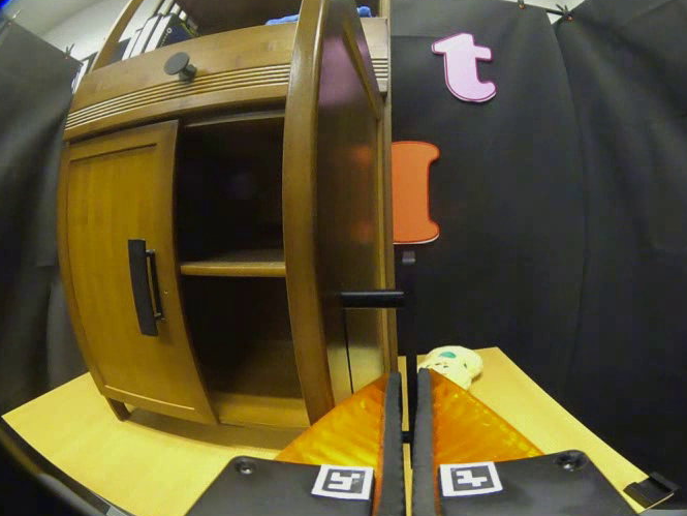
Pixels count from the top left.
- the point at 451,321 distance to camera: 38.9 in
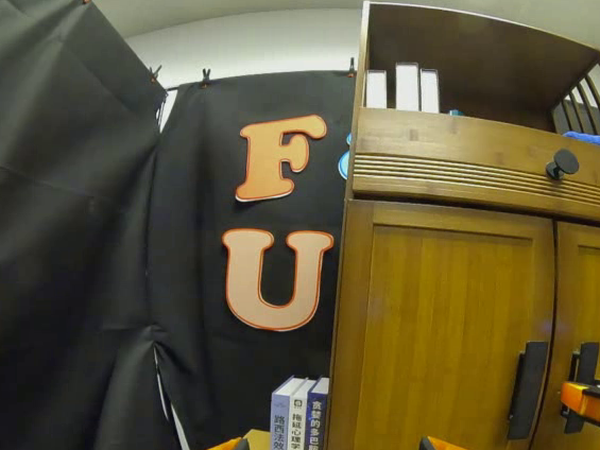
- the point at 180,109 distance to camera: 46.0 in
